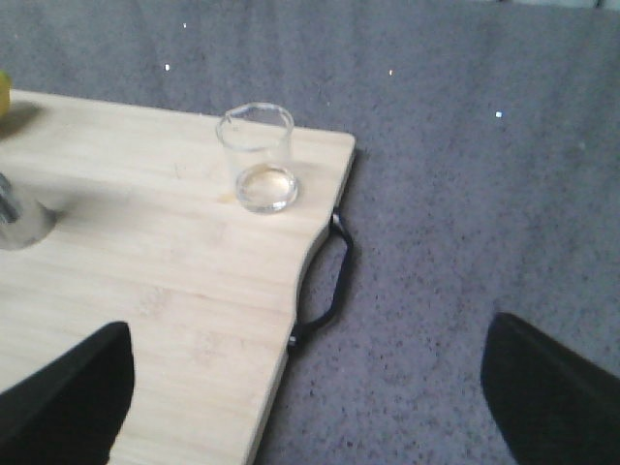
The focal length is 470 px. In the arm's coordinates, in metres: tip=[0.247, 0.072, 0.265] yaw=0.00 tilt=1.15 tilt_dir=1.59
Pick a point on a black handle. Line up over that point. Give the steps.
Black handle: at (327, 276)
Going straight down, the gripper lands: below the picture
Gap right in the picture ≈ 0.002 m
Gap up in the picture ≈ 0.133 m
Picture right, in the arm's axes = (cos(yaw), sin(yaw)) = (cos(0.00), sin(0.00)) = (1.000, 0.000)
Picture up, in the arm's axes = (-sin(yaw), cos(yaw)) = (0.000, 1.000)
Move = gap right · picture right + gap up · picture up = 0.002 · (1.000, 0.000) + 0.133 · (0.000, 1.000) = (0.002, 0.133) m
Goal = tip + move = (0.247, 0.072) + (0.002, 0.133) = (0.249, 0.205) m
Distance to move = √(0.002² + 0.133²) = 0.133 m
Lined up to begin with (within 0.02 m)? 0.133 ≥ 0.02, so no
